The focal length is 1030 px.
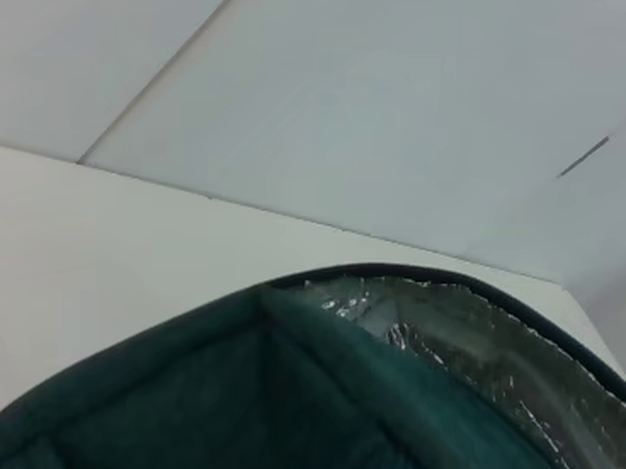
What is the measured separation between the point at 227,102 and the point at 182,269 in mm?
88

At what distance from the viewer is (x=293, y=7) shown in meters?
0.49

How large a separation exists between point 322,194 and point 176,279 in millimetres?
147

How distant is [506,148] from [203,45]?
274 millimetres

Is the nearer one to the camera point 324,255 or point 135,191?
point 135,191

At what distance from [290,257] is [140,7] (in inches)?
8.52

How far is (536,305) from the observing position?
0.88 meters

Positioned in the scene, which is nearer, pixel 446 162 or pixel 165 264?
pixel 165 264

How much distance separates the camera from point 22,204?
1.546 ft

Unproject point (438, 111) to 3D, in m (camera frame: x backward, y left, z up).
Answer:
(-0.616, -0.074, 0.073)

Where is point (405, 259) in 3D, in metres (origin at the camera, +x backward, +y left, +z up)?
(-0.741, -0.066, -0.018)

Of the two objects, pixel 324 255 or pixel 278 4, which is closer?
pixel 278 4

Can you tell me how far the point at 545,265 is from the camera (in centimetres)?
90.0

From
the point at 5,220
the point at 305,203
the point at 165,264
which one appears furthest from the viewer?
the point at 305,203

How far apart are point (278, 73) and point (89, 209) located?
116mm

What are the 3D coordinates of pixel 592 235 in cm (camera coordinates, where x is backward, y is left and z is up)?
(-88.4, -23.7, -0.1)

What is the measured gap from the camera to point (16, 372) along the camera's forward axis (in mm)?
401

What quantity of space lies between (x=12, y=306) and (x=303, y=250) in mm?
247

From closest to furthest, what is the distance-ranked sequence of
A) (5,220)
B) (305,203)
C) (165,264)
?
(5,220)
(165,264)
(305,203)

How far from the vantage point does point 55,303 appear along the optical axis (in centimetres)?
44.5

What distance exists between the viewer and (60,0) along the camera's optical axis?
1.399 ft

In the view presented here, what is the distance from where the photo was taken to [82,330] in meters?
0.45

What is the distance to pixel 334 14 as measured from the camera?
1.655 ft
